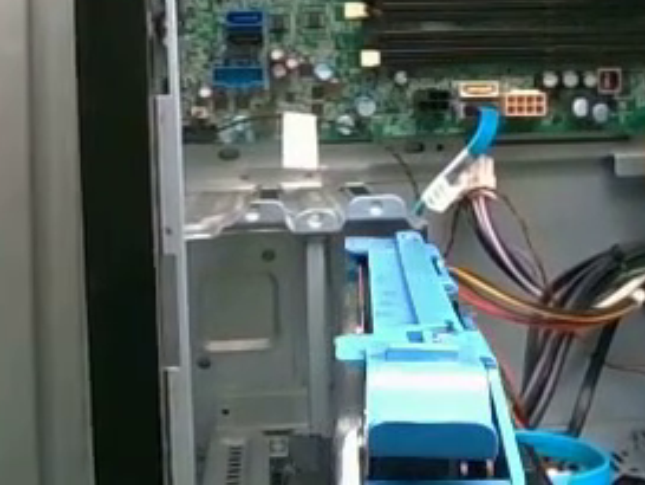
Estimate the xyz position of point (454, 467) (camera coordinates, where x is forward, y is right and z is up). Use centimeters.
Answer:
(12.3, 1.7, -2.8)

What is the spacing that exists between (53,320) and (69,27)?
0.13 m

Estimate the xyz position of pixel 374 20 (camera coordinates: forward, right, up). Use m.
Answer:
(0.401, 0.023, 0.097)

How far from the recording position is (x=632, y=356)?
17.76 inches

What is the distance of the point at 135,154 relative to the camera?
0.25 meters

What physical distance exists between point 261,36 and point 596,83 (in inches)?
5.93

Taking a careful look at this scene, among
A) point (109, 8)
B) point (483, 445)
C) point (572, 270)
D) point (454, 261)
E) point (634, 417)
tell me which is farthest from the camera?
point (634, 417)

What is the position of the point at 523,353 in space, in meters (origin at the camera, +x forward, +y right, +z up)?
(0.410, 0.087, -0.047)

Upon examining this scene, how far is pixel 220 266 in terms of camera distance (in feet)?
1.42

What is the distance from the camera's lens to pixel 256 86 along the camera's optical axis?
40.4 centimetres

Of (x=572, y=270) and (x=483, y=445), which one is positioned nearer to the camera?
(x=483, y=445)

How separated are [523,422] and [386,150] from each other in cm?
13.1

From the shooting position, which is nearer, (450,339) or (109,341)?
(450,339)

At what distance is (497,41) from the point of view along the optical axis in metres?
0.41

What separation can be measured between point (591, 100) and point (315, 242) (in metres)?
0.20

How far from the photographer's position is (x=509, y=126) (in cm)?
41.7

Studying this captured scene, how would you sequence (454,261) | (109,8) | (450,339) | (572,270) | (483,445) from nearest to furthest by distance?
(483,445)
(450,339)
(109,8)
(572,270)
(454,261)

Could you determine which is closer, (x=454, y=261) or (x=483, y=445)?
(x=483, y=445)

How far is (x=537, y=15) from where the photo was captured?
0.41 m

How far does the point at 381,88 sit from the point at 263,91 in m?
0.05

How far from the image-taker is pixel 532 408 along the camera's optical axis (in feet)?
1.25

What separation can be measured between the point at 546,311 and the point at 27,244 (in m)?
0.23

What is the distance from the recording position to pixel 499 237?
0.41 metres
